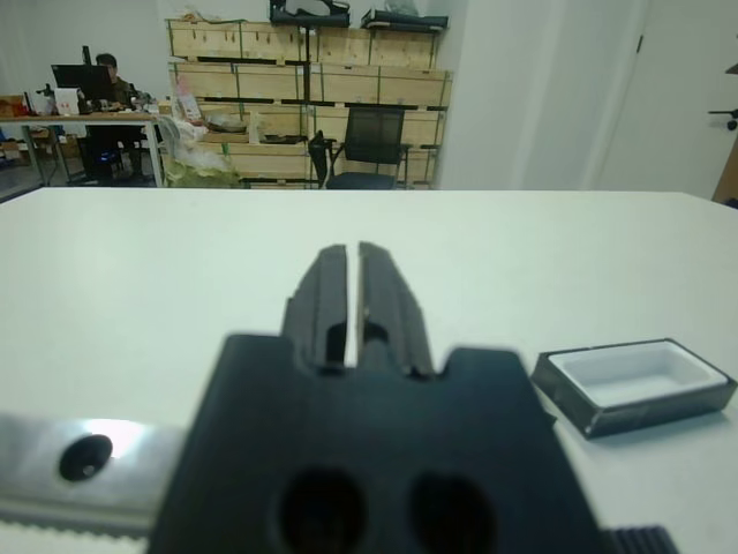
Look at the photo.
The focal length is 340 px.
Question: For this image, determine the depth of the chair located at (x=375, y=141).
(1) 8 feet (2) 5 feet
Answer: 1

Question: For this image, determine the depth of pixel (x=394, y=149).
(1) 8 feet (2) 4 feet (3) 2 feet (4) 16 feet
Answer: 1

Question: For this image, determine the depth of pixel (x=499, y=279). In feet, please. A rough figure will do.
Answer: 1 foot

Question: For this image, determine the depth of pixel (x=201, y=146).
(1) 30 feet (2) 15 feet (3) 8 feet
Answer: 3

